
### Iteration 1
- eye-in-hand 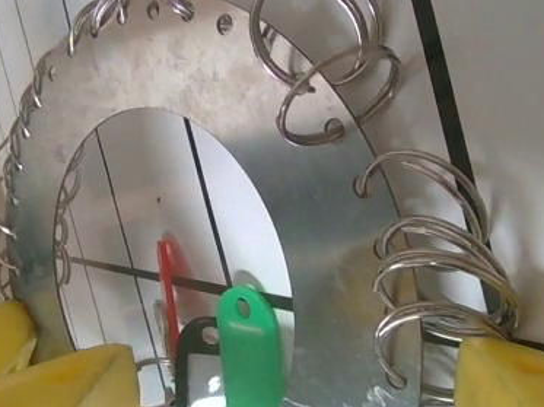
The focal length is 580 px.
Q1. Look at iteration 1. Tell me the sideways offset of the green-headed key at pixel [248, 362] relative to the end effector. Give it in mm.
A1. 12 millimeters to the left


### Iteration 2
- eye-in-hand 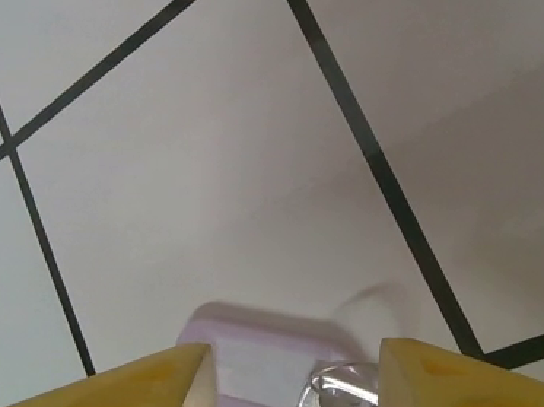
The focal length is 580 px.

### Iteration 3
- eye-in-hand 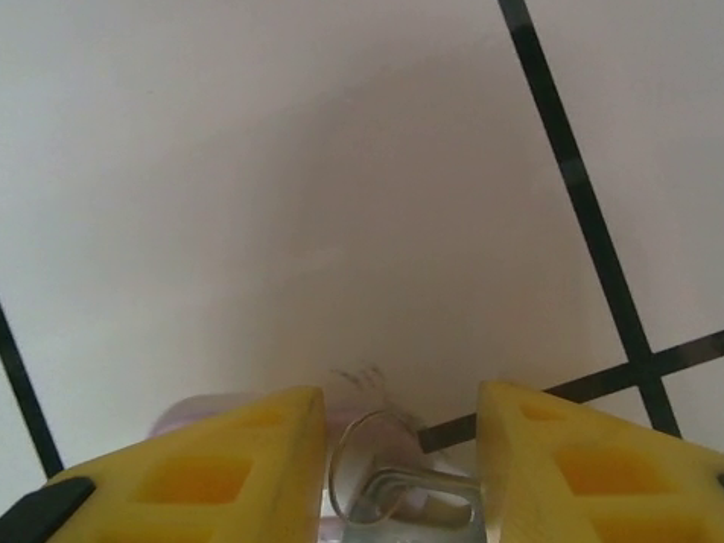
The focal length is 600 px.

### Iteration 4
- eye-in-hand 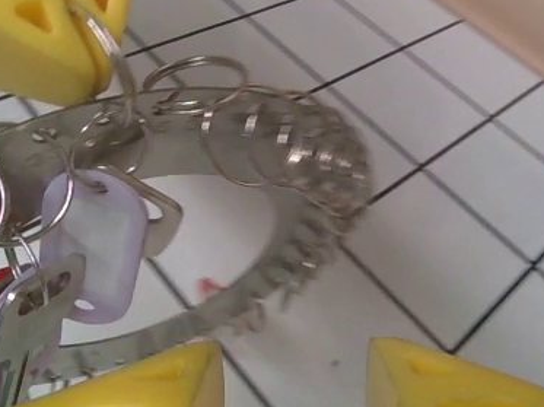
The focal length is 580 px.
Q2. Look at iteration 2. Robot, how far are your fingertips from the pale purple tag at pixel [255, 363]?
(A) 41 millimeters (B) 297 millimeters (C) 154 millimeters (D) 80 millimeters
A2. (A) 41 millimeters

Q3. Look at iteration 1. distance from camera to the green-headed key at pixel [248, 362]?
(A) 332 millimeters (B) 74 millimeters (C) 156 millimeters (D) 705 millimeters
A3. (C) 156 millimeters

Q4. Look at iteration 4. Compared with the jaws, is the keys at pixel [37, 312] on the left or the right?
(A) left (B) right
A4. (A) left

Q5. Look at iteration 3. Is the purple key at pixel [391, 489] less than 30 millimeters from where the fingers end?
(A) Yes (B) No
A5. (A) Yes

